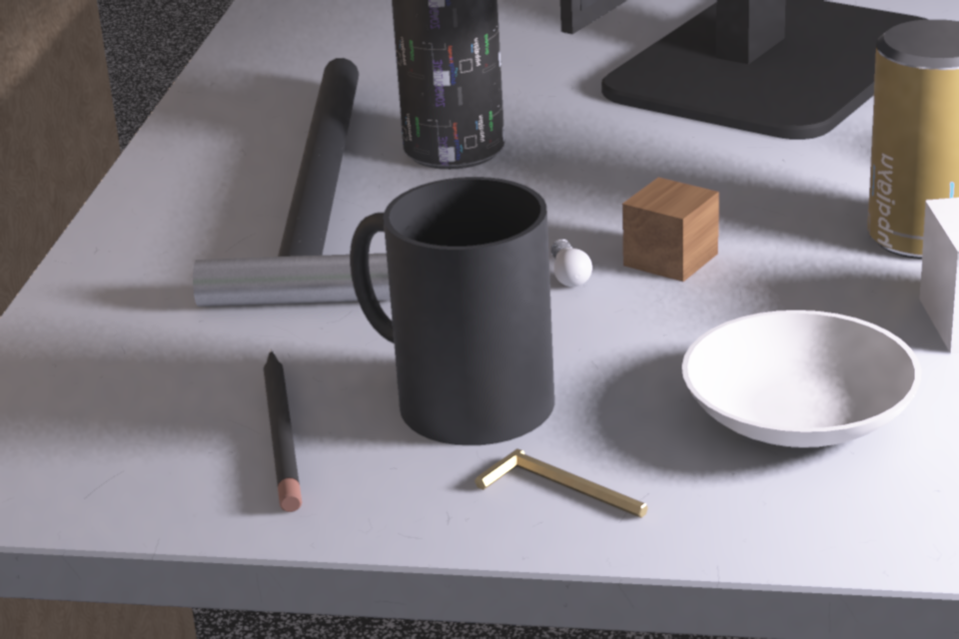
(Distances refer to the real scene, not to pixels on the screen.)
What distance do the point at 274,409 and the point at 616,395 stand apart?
17.4 cm

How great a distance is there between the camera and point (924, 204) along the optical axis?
3.576 feet

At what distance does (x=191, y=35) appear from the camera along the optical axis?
3944 millimetres

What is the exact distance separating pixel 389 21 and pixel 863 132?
0.400 m

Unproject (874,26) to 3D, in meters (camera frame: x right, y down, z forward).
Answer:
(0.281, -0.209, 1.399)

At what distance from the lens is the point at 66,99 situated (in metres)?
1.665

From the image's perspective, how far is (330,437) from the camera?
38.63 inches

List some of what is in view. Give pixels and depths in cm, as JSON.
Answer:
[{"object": "monitor", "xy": [752, 64], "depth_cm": 135.0}, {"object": "block", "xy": [670, 229], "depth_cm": 109.2}]

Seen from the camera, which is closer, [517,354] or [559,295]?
[517,354]

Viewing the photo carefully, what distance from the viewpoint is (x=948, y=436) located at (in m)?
0.952

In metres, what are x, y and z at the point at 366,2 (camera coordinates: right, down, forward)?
(-0.088, -0.247, 1.527)

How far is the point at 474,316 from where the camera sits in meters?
0.932

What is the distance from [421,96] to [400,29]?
43 millimetres

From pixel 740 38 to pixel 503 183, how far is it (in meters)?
0.424

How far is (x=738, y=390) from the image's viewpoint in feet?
3.249

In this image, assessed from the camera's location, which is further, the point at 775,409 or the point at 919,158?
the point at 919,158

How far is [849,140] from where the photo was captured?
1.257 metres

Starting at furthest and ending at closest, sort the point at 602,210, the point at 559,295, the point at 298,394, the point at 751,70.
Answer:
the point at 751,70
the point at 602,210
the point at 559,295
the point at 298,394
